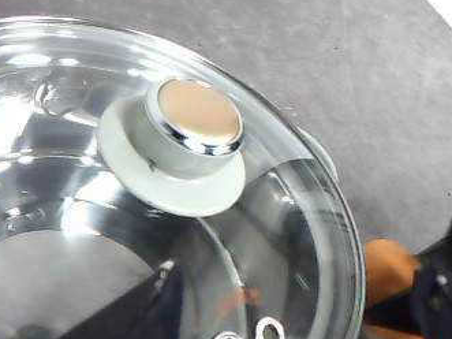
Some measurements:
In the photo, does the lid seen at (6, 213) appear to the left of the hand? Yes
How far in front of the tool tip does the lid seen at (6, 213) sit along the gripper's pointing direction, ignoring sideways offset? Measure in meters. Around 0.214 meters forward.
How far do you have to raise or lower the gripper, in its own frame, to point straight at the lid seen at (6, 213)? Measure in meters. Move 0.083 meters down.
